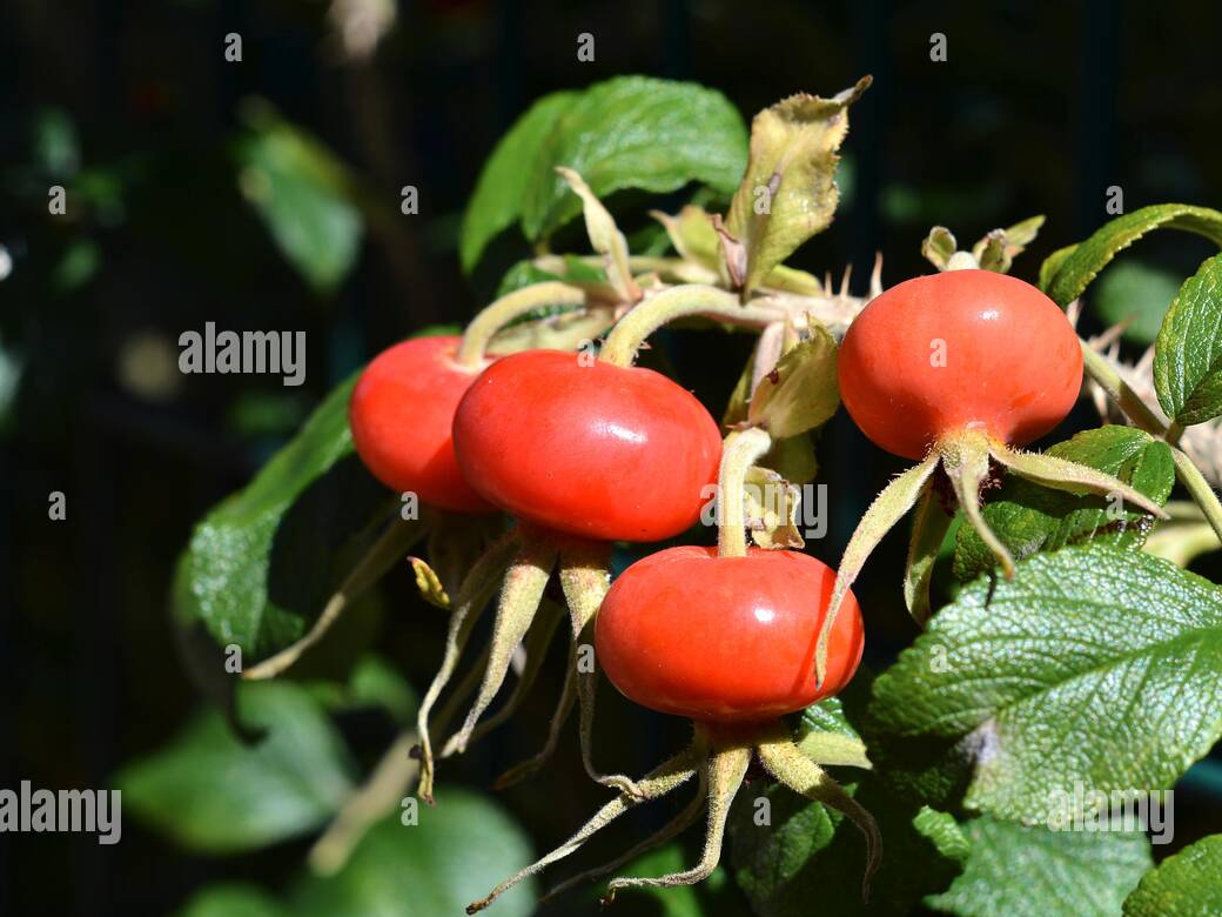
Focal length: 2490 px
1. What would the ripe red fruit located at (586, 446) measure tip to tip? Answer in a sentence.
Lengthwise, the ripe red fruit located at (586, 446) comes in at around 0.026 m.
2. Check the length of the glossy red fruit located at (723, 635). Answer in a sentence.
At full length, the glossy red fruit located at (723, 635) measures close to 0.025 m.
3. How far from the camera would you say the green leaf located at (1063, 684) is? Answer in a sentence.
The green leaf located at (1063, 684) lies at roughly 0.225 m from the camera.
